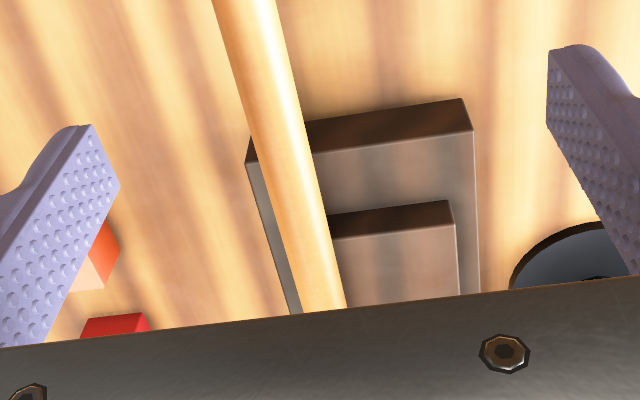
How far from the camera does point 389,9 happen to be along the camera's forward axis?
310 millimetres

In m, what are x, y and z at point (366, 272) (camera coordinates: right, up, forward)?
(0.025, -0.040, 0.330)

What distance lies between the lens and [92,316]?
45.1 cm

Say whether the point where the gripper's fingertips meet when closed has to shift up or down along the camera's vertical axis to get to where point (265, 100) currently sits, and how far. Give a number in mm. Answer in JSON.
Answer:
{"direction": "up", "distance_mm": 21}

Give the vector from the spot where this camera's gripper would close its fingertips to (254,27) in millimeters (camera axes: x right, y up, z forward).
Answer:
(-24, 45, 75)

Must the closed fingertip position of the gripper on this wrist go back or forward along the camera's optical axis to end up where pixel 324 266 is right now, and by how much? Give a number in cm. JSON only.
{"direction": "forward", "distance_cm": 14.8}

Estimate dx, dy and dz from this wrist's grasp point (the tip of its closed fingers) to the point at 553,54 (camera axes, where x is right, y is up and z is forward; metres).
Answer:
(0.053, 0.013, -0.015)

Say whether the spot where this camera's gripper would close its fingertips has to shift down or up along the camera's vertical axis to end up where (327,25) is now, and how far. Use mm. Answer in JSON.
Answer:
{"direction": "up", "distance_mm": 72}

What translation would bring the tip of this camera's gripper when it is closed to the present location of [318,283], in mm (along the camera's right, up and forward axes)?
(0, -61, 152)

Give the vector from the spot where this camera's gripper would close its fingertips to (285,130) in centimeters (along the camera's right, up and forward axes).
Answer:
(-1.4, 1.0, 10.1)

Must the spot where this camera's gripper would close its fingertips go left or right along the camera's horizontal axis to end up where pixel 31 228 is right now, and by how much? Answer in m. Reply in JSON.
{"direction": "left", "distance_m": 0.057}

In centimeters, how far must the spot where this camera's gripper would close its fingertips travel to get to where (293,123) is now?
10.4

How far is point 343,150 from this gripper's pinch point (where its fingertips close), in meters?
0.161

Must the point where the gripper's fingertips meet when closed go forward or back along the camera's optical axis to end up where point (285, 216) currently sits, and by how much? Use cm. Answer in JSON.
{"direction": "forward", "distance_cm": 12.8}

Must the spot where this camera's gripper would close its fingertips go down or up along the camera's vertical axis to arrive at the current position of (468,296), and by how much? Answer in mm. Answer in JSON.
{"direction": "down", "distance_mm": 30}

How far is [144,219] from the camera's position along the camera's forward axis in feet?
1.297

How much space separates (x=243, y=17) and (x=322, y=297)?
5.83 inches

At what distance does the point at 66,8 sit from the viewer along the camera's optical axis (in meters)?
0.313
